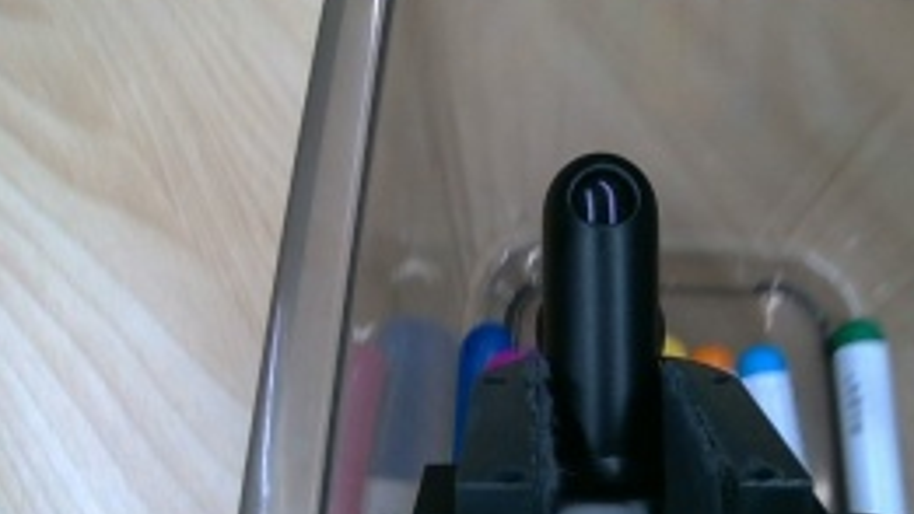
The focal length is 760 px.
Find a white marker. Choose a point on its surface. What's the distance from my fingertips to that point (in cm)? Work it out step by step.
Where the fingertips would meet: at (598, 412), depth ≈ 11.2 cm
White marker: at (863, 351), depth ≈ 22.4 cm
Forward = object depth - fingertip depth = 22.4 - 11.2 = 11.2 cm
Right of the fingertips ≈ 8.7 cm
Down from the fingertips ≈ -1.1 cm
Straight-line distance = √(forward² + right² + down²) = √(11.2² + 8.7² + (-1.1)²) = 14.2 cm
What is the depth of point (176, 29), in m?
0.262
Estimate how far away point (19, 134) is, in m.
0.246
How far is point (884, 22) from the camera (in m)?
0.167
